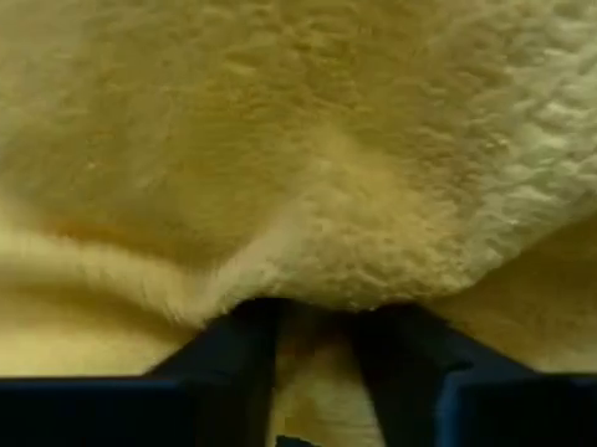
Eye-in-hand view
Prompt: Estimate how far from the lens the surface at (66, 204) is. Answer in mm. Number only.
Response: 93

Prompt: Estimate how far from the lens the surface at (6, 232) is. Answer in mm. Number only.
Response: 95

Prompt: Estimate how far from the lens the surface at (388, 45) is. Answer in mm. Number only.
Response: 78

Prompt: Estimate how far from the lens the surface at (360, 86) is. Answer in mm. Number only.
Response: 81

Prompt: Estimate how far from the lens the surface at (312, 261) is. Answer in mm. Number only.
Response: 79

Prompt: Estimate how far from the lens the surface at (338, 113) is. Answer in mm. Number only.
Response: 84

